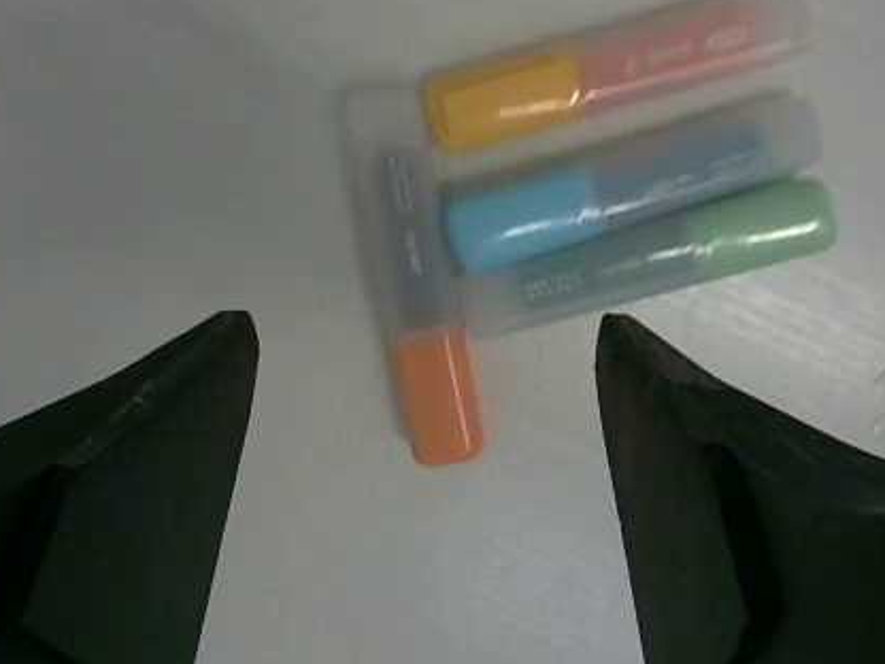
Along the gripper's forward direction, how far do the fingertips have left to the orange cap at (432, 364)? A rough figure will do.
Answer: 5cm
